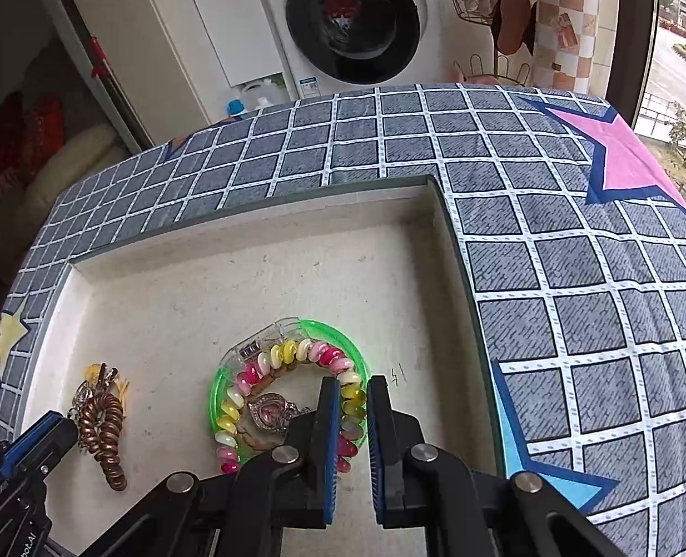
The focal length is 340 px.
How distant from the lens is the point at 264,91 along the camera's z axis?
1251 millimetres

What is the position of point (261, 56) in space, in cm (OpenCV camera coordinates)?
(-32.3, -87.8, 111.5)

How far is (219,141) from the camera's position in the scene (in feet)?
1.074

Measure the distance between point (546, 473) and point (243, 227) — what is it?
21.1 centimetres

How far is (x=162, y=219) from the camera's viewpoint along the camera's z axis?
272 mm

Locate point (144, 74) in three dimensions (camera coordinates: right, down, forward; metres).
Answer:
(-0.622, -0.656, 0.801)

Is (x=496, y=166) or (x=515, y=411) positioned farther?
(x=496, y=166)

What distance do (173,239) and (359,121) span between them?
19.0cm

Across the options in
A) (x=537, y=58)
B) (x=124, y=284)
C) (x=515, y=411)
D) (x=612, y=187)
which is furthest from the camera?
(x=537, y=58)

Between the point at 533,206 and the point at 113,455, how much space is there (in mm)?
294

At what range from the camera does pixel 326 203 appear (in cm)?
19.3

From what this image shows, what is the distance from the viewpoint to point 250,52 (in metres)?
1.094

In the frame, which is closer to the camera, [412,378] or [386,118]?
[412,378]

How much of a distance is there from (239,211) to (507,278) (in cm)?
15.9

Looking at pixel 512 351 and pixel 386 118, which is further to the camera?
pixel 386 118

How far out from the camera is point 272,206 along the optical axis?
19.4cm

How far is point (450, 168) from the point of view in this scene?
0.229m

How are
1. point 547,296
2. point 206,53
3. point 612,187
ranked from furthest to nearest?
point 206,53 → point 612,187 → point 547,296

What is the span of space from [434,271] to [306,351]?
8.1 cm

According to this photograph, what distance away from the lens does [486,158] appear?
22.8 centimetres

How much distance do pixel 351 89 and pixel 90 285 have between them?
3.924ft

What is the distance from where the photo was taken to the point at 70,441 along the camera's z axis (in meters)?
0.138

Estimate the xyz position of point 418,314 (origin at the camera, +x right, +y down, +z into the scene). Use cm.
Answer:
(3.7, 1.7, 16.5)
